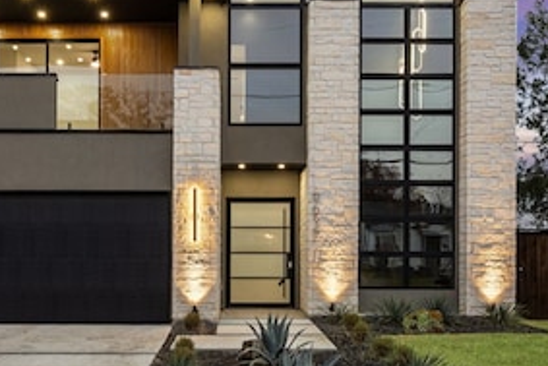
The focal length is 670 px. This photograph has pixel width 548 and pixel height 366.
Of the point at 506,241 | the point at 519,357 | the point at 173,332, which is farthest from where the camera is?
the point at 506,241

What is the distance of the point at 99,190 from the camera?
12.5m

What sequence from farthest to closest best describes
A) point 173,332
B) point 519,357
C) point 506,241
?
1. point 506,241
2. point 173,332
3. point 519,357

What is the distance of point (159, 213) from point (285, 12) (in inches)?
194

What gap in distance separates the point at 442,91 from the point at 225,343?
7172mm

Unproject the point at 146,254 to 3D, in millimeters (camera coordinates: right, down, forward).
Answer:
(-2401, 1339, 12520)

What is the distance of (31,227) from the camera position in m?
12.4

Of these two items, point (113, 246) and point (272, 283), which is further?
point (272, 283)

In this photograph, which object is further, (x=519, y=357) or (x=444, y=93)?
(x=444, y=93)

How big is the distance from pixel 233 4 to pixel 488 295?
7.77 meters

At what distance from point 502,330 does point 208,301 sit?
5246 millimetres

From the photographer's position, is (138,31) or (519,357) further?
(138,31)

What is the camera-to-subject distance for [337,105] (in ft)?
44.4

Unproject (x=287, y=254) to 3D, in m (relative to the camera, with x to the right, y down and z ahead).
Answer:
(0.28, 1.57, 14.86)

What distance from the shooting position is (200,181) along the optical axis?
1245 cm

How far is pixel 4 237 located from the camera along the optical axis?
12393mm

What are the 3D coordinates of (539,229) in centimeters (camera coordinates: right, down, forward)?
(608, 106, 1588)

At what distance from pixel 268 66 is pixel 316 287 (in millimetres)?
4583

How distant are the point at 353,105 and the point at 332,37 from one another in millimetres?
1416

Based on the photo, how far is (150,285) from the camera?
12489 millimetres

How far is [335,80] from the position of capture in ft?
44.3

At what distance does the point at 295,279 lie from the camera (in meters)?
14.8

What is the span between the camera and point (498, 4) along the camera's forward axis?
13.6 meters
